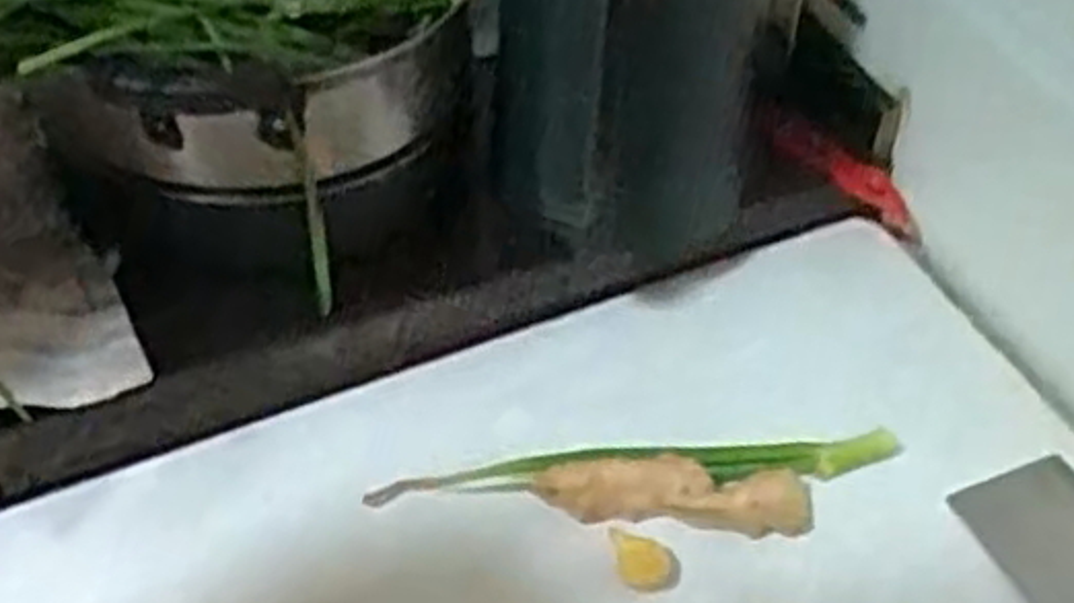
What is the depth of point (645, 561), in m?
0.68
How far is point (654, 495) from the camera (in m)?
0.69
